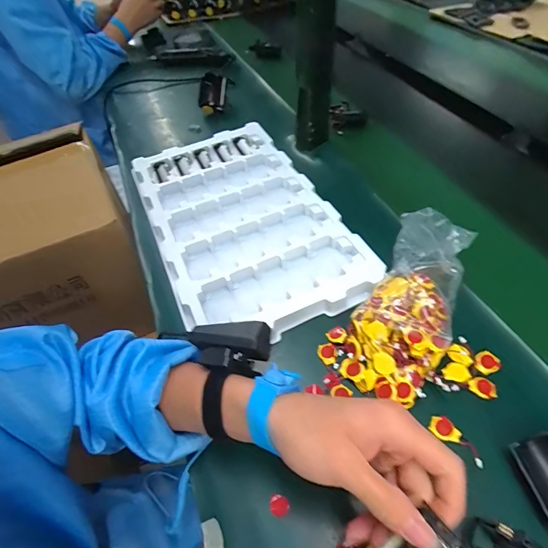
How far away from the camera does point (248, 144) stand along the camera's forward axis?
64.9 centimetres

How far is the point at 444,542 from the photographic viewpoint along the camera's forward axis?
20.6cm

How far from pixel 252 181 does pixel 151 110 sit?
1.323 ft

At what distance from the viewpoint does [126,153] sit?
780mm

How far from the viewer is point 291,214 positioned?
1.738 feet

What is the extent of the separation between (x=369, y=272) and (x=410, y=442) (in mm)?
236

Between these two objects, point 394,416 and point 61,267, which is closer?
point 394,416

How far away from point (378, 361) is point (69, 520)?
0.995ft

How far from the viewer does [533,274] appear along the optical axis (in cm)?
68.0

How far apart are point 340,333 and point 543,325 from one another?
0.524 metres

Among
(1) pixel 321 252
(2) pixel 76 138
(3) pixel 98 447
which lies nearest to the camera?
(3) pixel 98 447

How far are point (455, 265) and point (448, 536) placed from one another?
275 millimetres

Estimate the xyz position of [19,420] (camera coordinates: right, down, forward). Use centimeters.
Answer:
(-19.2, 11.1, 27.2)

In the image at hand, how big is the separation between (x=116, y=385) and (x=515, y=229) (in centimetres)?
70.3

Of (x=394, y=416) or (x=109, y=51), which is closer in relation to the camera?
(x=394, y=416)

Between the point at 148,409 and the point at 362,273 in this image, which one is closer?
the point at 148,409

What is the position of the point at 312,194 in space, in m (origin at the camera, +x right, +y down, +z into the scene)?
(0.056, -0.115, 0.527)

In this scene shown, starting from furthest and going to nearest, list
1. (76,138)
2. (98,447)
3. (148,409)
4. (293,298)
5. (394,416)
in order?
(76,138), (293,298), (98,447), (148,409), (394,416)

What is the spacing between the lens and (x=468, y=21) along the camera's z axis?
938mm

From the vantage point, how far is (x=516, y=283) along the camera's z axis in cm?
69.7

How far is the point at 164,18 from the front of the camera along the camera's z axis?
104.3 cm

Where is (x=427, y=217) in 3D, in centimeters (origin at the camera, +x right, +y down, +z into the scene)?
(17.5, -6.4, 41.0)

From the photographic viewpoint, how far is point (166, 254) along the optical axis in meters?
0.499
